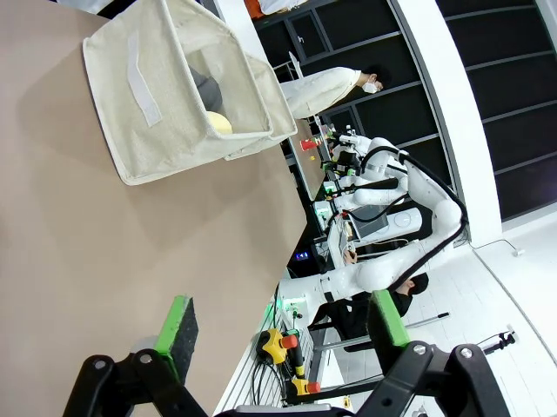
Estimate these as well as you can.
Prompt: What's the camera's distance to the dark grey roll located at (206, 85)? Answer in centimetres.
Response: 50 cm

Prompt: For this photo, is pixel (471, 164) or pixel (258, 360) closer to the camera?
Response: Pixel (258, 360)

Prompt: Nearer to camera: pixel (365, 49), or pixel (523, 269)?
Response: Pixel (523, 269)

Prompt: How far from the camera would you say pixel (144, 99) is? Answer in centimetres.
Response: 32 cm

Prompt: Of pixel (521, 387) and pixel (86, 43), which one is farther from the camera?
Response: Pixel (521, 387)

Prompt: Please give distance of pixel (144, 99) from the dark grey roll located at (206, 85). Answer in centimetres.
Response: 21 cm

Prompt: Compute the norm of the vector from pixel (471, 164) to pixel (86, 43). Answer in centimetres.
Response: 444 cm

